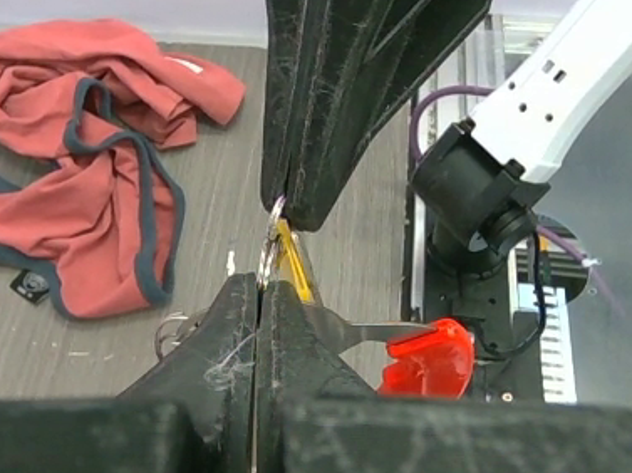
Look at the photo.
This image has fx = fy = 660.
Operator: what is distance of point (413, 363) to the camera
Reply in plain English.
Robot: The depth at point (413, 363) is 19.1 centimeters.
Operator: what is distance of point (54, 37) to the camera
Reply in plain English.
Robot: The depth at point (54, 37) is 63.4 centimeters.
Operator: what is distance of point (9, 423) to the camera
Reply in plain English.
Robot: The depth at point (9, 423) is 3.4 centimeters.
